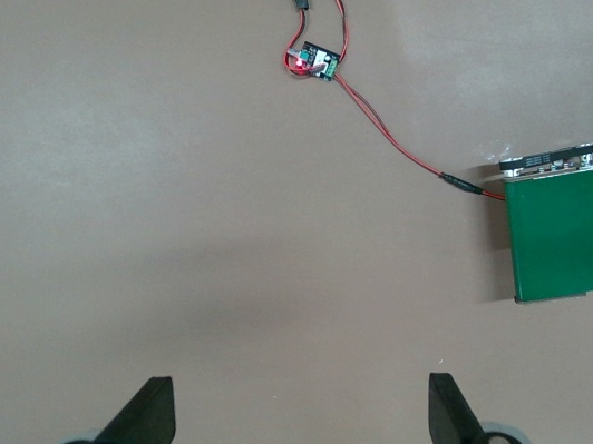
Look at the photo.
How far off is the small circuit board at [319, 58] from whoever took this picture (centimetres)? 54 centimetres
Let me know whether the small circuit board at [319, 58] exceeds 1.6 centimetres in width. yes
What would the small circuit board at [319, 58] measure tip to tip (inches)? 2 inches
